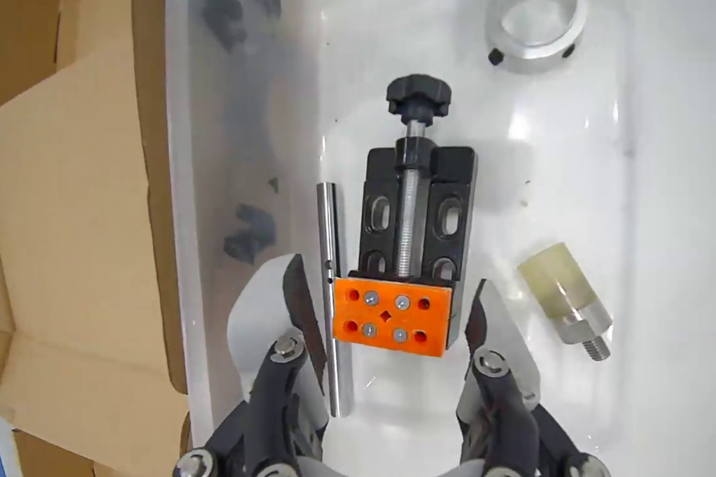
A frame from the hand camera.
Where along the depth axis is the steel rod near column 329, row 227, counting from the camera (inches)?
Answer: 7.6in
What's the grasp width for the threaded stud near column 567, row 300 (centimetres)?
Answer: 2.4cm
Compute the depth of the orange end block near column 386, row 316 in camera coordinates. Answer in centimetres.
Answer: 14.8cm
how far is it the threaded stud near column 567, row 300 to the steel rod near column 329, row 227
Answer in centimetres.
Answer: 13.7cm
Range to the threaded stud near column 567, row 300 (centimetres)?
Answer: 14.5cm
